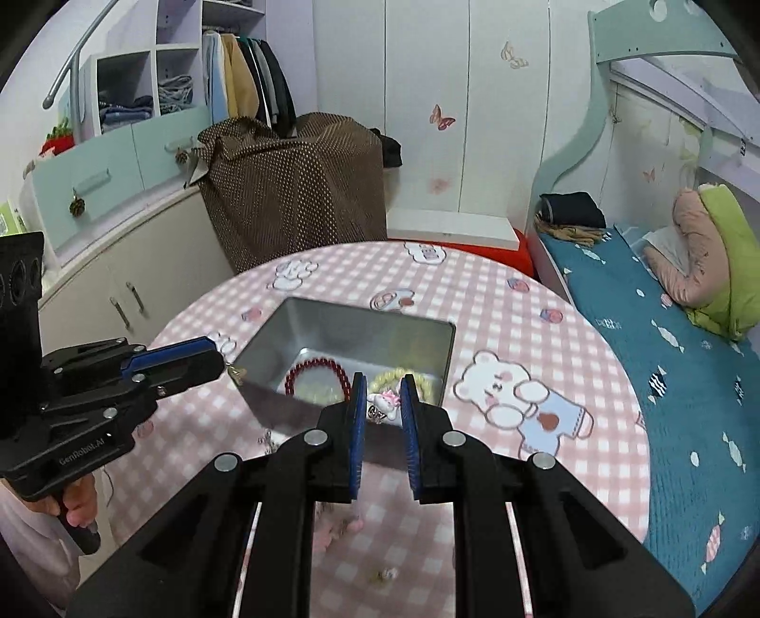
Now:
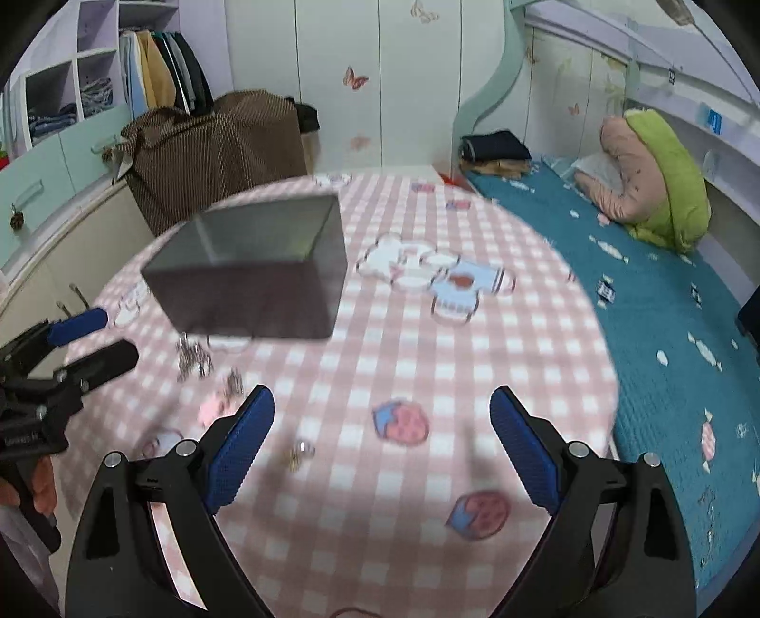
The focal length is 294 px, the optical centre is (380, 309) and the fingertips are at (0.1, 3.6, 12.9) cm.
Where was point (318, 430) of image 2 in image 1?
[404, 558]
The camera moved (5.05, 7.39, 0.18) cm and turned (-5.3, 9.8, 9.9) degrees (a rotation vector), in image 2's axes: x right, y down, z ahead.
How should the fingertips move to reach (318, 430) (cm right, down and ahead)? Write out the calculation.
Same point in image 1: (404, 558)
Lens distortion: too large to triangulate
Estimated depth ≈ 15.1 cm
Right of the camera ≈ -3.4 cm
Down from the camera ≈ 6.8 cm
From the fingertips = (right, down, depth) - fingertips = (-3.4, 6.8, 15.1) - (0.1, 3.6, 12.9) = (-3.5, 3.2, 2.2) cm
If I closed now, would that point be between the fingertips? no
